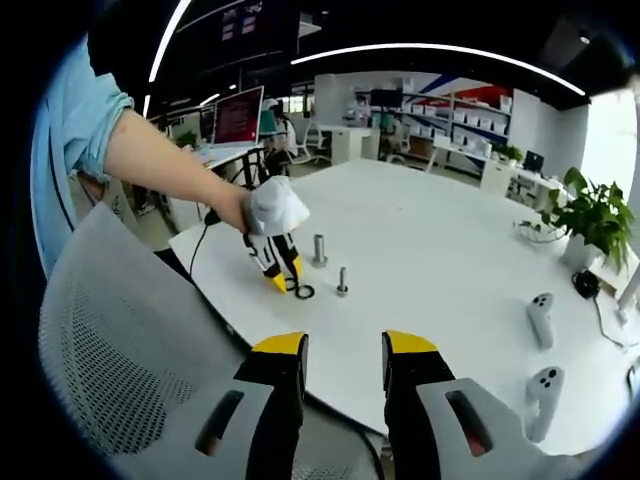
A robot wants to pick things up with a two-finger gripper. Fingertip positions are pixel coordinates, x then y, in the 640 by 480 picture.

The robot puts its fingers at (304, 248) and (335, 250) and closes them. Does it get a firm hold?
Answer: Yes

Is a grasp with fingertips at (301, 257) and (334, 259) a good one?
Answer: No

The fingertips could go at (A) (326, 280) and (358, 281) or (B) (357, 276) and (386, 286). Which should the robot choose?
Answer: A

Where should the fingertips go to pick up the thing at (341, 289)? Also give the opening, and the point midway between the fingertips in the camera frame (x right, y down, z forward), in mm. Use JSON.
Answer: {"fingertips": [[328, 280], [356, 284]], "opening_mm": 48, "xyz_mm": [8, 74, 352]}

